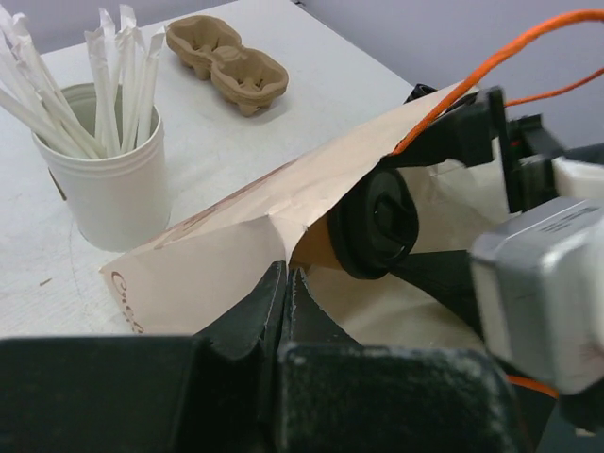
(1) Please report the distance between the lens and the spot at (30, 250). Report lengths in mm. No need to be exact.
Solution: 403 mm
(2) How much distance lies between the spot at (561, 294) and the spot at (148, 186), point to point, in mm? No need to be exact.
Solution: 356 mm
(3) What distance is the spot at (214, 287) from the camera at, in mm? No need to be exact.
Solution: 193 mm
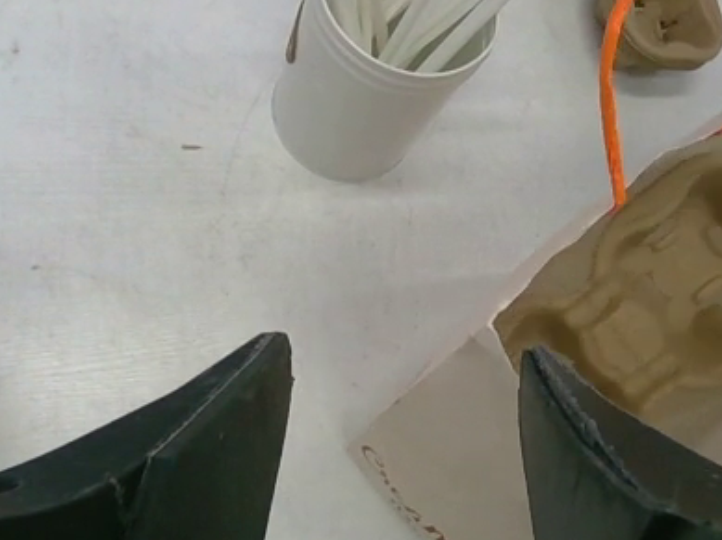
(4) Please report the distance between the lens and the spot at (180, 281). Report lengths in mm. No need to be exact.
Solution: 476 mm
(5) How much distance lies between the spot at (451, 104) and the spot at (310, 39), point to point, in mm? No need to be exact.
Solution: 185 mm
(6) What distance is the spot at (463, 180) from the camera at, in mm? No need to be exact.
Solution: 549 mm
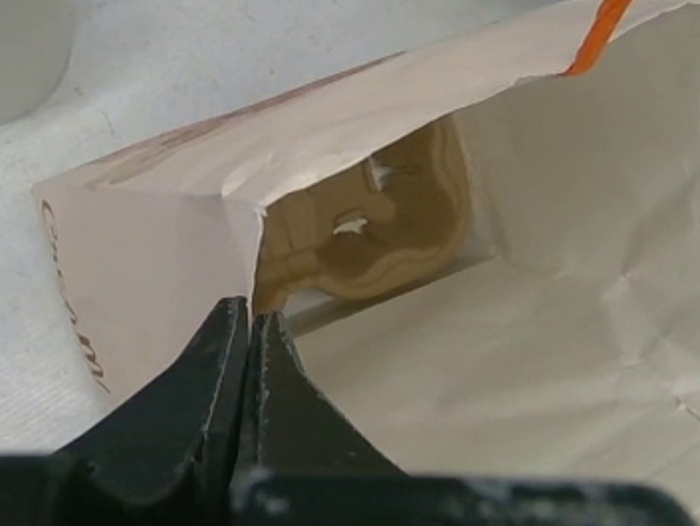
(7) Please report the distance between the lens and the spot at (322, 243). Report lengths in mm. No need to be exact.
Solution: 397 mm
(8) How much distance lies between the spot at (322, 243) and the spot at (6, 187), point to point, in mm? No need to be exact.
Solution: 171 mm
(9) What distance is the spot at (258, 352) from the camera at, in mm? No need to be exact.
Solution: 116 mm
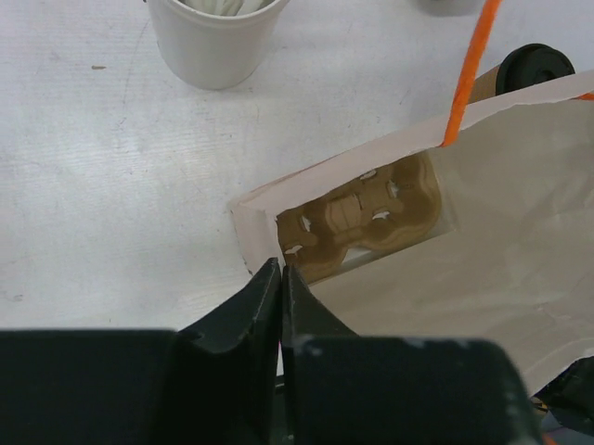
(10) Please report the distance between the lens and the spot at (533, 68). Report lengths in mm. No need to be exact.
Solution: 345 mm
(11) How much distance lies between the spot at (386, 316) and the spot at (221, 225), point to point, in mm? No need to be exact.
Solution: 189 mm
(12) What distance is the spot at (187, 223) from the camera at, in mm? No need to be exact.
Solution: 375 mm
